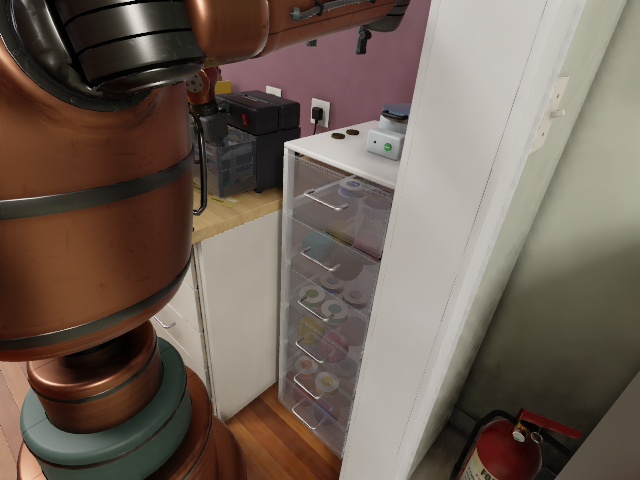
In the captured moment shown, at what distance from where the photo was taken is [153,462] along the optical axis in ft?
2.401

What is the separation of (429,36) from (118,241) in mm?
463

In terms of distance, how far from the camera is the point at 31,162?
34.6 centimetres

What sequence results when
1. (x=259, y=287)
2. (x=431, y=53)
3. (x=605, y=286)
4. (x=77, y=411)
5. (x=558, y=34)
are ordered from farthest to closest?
(x=259, y=287) → (x=605, y=286) → (x=77, y=411) → (x=431, y=53) → (x=558, y=34)

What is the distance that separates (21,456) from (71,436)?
0.201 meters

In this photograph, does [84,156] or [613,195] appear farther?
[613,195]

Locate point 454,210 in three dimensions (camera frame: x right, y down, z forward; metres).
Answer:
(0.196, -0.043, 0.548)

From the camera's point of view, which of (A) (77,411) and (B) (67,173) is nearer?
(B) (67,173)

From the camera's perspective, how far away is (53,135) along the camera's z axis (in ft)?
1.140

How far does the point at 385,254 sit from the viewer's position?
667mm

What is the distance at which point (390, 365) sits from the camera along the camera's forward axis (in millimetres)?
762

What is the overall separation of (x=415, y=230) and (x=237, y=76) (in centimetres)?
123.1

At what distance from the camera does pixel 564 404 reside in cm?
107.2

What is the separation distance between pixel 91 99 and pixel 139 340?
49.3 cm

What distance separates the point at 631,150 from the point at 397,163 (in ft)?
1.563

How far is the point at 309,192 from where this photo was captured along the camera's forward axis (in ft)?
2.799

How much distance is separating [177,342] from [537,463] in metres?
1.105

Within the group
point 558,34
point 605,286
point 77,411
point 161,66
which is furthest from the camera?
point 605,286

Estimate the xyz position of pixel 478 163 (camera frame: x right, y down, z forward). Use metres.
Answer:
(0.212, -0.102, 0.501)

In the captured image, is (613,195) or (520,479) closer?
(613,195)

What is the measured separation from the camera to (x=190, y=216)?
22.13 inches

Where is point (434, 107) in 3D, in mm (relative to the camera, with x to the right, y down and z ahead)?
(157, -182, 515)

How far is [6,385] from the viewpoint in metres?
1.389
